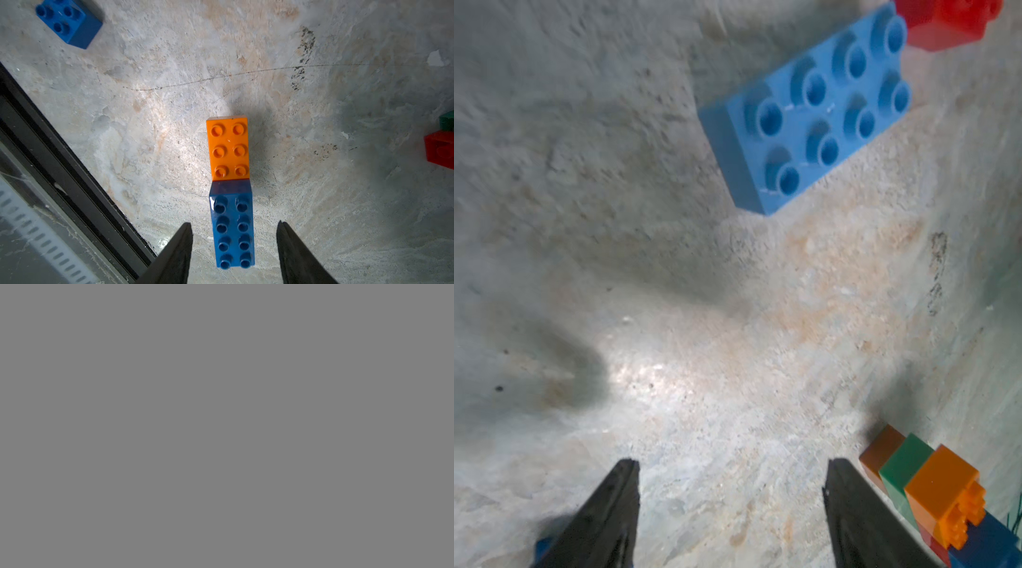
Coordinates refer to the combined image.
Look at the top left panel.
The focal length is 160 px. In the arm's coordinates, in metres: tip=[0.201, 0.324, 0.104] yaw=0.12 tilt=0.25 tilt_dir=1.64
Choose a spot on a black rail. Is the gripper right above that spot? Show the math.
Black rail: pixel (61, 157)
Where the gripper would land: (230, 208)
Offset right in the picture ≈ -0.199 m
Offset up in the picture ≈ 0.010 m
Picture right, in the arm's axes = (cos(yaw), sin(yaw)) = (cos(0.12), sin(0.12)) = (0.993, 0.120)
Picture up, in the arm's axes = (-sin(yaw), cos(yaw)) = (-0.120, 0.993)
Move = offset right * picture right + offset up * picture up = -0.199 * (0.993, 0.120) + 0.010 * (-0.120, 0.993) = (-0.199, -0.014) m
Target = tip + move = (0.201, 0.324) + (-0.199, -0.014) = (0.002, 0.310) m
Distance to move = sqrt((-0.199)^2 + (-0.014)^2) = 0.199 m
Lined up (within 0.02 m)? 0.199 >= 0.02, so no
